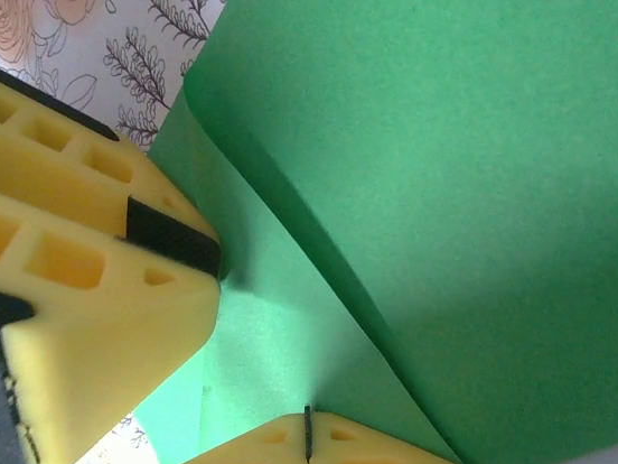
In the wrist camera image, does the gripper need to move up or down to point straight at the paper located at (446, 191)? up
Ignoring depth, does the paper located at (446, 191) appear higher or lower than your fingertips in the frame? higher
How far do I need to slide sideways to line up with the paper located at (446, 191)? right: 2.1cm
